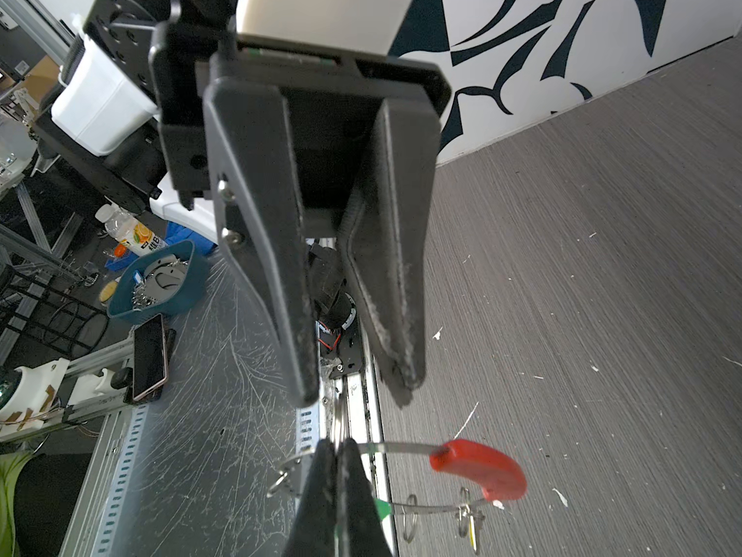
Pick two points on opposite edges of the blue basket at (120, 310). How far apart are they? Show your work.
Physical span ≈ 26.0 cm
Edges: (110, 301), (209, 267)
Span in the image = √((209 − 110)² + (301 − 267)²) = 105 px
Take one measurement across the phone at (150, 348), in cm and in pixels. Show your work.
Physical span ≈ 16.2 cm
Edges: (150, 319), (150, 394)
Span in the image = 394 − 319 = 75 px
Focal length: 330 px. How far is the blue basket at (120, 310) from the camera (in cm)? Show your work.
Distance = focal length × physical span / span in the image = 330 × 26.0 / 105 = 81.7 cm
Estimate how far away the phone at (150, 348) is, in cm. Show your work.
Distance = focal length × physical span / span in the image = 330 × 16.2 / 75 = 71.3 cm
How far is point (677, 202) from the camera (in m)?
0.426
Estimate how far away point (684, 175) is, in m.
0.439
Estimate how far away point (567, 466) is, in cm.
34.0
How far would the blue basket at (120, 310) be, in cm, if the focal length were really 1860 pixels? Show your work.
Distance = focal length × physical span / span in the image = 1860 × 26.0 / 105 = 460.6 cm
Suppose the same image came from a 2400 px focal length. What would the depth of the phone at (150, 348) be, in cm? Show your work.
Distance = focal length × physical span / span in the image = 2400 × 16.2 / 75 = 518.4 cm
